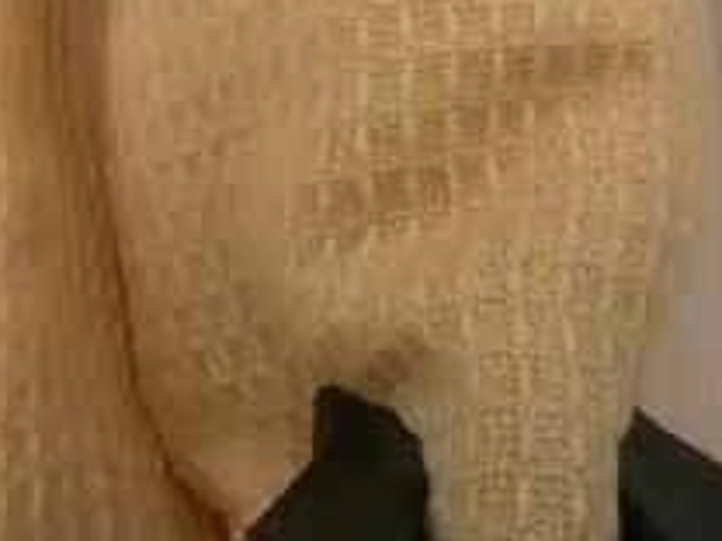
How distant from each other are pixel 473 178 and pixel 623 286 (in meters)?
0.015

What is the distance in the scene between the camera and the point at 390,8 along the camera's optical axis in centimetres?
9.4

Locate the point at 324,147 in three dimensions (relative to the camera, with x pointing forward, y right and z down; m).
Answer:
(0.094, -0.003, -0.010)

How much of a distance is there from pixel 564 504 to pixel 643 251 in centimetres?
2.3

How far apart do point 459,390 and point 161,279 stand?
3.4cm

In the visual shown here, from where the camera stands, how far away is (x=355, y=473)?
85mm

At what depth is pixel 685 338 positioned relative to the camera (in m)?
0.149

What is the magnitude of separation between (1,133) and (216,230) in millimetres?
30

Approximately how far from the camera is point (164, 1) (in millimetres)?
103

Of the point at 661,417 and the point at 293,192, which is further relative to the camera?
the point at 661,417

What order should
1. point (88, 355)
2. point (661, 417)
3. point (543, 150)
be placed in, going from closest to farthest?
point (543, 150)
point (88, 355)
point (661, 417)

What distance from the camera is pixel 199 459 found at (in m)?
0.109

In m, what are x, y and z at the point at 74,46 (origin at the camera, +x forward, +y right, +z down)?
(0.123, -0.031, -0.024)

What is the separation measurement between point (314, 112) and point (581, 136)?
23 mm

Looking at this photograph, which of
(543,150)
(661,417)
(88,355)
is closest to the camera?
(543,150)

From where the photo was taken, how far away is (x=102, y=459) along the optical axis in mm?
114

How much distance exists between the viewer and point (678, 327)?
149 mm

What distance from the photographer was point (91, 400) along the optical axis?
0.115 metres

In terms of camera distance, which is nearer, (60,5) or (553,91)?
(553,91)

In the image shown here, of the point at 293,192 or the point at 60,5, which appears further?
the point at 60,5

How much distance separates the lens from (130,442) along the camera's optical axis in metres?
0.116

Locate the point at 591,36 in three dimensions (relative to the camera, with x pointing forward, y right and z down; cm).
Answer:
(9.5, 2.0, -2.0)
